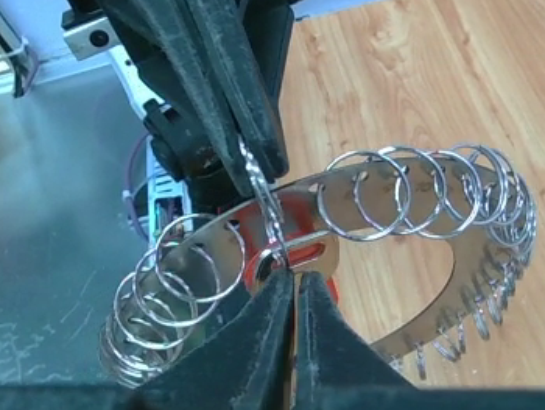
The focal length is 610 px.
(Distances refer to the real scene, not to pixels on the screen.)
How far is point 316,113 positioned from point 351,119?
1.62 inches

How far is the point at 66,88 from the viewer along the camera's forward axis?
80.9 cm

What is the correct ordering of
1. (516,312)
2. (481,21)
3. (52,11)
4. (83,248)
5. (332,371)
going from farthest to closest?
(52,11) → (481,21) → (83,248) → (516,312) → (332,371)

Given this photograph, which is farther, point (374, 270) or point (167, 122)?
point (374, 270)

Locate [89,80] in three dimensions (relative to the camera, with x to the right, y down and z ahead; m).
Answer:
(-0.235, -0.162, 0.806)

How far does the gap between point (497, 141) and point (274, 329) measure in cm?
55.5

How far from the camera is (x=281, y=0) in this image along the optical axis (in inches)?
7.31

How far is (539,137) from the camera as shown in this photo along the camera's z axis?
1.938 ft

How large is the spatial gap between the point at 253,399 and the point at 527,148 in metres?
0.580

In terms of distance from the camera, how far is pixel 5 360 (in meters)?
0.595

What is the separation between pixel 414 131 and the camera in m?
0.634

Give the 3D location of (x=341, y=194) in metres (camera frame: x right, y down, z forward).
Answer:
(0.019, -0.003, 0.161)

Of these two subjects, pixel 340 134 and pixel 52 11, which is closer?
pixel 340 134

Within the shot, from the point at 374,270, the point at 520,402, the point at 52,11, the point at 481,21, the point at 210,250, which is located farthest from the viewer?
the point at 52,11

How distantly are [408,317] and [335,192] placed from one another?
38.8 cm

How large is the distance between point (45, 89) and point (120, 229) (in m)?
0.277

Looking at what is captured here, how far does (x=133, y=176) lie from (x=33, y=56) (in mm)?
275

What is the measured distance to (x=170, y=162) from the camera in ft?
1.744

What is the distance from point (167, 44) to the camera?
13.7 cm

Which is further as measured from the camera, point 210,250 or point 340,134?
point 340,134

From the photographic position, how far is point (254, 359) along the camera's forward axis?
90 mm

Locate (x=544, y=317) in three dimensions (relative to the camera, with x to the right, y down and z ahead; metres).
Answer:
(0.228, 0.094, 0.491)

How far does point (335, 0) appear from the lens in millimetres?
838
